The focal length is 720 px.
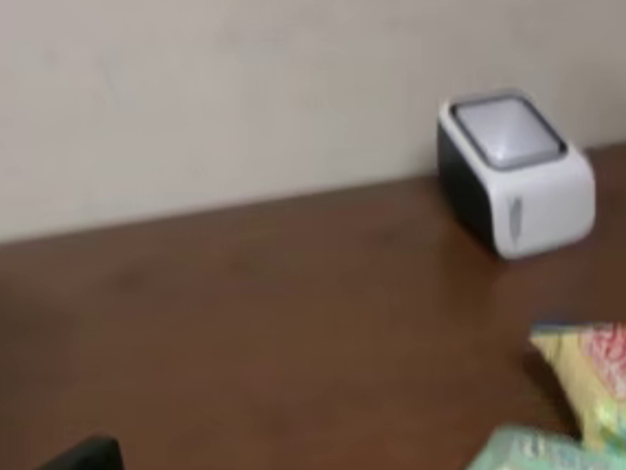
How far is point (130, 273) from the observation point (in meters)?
0.548

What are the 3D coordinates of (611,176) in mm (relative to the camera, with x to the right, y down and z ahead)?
(269, -52, 617)

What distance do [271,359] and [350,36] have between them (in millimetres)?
284

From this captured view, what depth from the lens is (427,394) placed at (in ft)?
1.315

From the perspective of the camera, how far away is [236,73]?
0.584 meters

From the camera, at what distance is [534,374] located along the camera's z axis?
405 mm

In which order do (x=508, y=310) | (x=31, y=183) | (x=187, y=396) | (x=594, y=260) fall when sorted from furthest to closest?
1. (x=31, y=183)
2. (x=594, y=260)
3. (x=508, y=310)
4. (x=187, y=396)

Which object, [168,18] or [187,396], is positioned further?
[168,18]

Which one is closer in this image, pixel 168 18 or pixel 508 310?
pixel 508 310

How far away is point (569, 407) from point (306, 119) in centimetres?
33.5

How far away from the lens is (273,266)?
535mm

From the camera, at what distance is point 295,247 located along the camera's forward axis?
0.558 metres

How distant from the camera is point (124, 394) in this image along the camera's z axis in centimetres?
42.9

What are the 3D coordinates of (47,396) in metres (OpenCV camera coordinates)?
(-0.154, 0.094, 0.435)

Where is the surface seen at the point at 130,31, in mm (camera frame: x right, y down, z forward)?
(-137, -154, 556)

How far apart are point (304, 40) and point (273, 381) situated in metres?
0.290

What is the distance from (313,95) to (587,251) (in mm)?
257

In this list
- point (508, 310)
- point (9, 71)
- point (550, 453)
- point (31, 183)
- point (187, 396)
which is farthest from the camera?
point (31, 183)

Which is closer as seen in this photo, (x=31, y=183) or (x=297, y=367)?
(x=297, y=367)

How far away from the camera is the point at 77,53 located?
557mm

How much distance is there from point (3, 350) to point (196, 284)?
129 mm

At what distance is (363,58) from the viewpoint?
1.955 feet

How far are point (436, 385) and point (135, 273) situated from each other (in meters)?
0.253
